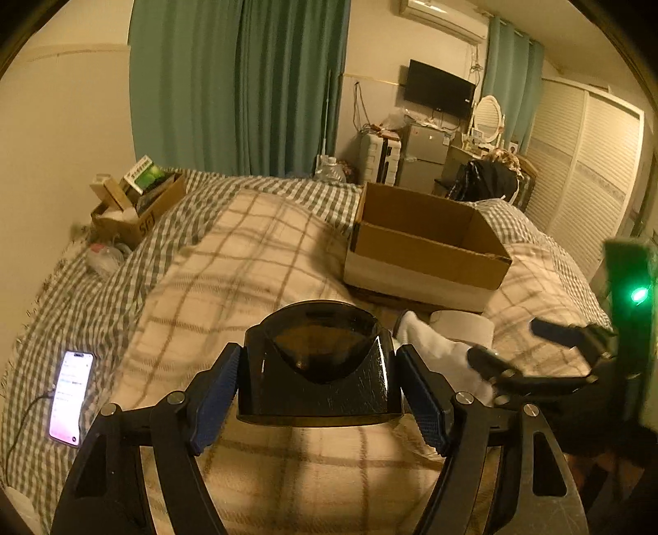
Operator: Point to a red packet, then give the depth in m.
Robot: No red packet visible.
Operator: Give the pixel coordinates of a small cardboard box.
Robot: [137, 214]
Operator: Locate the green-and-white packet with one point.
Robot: [144, 170]
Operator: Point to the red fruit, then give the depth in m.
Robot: No red fruit visible.
